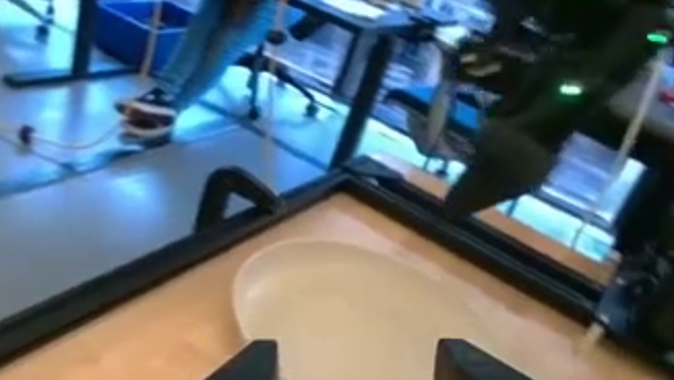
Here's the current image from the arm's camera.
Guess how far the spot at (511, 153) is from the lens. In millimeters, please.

464 mm

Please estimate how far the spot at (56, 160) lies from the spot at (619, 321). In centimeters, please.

207.9 cm

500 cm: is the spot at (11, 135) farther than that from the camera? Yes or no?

no

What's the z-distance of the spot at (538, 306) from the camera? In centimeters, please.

69.5 cm

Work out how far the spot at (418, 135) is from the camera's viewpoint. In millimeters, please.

2506 mm

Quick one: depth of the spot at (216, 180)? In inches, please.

25.8 in

